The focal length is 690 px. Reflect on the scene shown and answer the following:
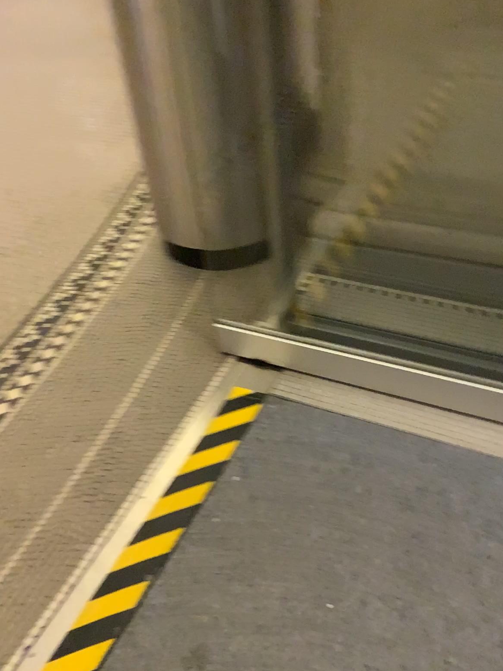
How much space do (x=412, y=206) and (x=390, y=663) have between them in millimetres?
1339

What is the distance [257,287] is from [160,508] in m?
0.93

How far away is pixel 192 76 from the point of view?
1.99 m

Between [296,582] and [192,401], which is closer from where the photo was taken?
[296,582]

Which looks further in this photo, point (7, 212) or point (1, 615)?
point (7, 212)

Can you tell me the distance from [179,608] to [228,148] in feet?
4.40

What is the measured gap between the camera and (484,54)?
1.80 m

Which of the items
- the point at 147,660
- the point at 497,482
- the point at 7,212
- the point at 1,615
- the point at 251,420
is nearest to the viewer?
the point at 147,660

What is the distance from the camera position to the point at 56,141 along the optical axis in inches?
139

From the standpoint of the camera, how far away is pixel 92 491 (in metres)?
1.72

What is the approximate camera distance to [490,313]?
214cm

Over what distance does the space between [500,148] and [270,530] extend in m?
1.22

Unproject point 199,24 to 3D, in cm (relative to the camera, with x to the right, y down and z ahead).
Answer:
(-15, -86, 189)

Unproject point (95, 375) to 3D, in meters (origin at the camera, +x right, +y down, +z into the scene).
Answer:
(-0.47, 0.12, 2.05)

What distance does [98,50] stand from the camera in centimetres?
464

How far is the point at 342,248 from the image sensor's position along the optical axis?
2.36 meters

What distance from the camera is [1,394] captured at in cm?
202

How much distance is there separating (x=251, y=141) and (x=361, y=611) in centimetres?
138

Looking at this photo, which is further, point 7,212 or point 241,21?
point 7,212

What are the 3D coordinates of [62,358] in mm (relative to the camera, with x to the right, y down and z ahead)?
(-587, 73, 2123)

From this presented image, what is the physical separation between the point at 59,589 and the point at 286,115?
148 centimetres

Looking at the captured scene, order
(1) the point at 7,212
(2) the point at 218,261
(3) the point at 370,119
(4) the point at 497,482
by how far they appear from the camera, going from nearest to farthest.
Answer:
(4) the point at 497,482 → (3) the point at 370,119 → (2) the point at 218,261 → (1) the point at 7,212

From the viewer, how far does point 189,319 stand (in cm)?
223
